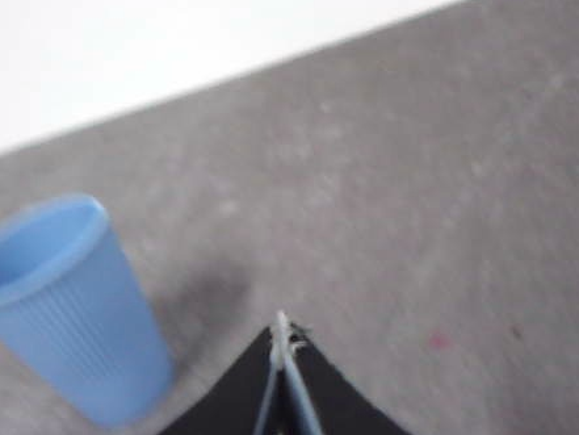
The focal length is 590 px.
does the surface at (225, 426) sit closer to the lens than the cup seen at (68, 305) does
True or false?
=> true
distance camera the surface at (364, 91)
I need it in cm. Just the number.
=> 58.5
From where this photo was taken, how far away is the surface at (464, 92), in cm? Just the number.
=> 50.6
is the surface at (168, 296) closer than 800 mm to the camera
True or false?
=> true
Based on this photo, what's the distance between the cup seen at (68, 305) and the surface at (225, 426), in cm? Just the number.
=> 21.6
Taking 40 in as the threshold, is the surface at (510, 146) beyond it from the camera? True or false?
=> false
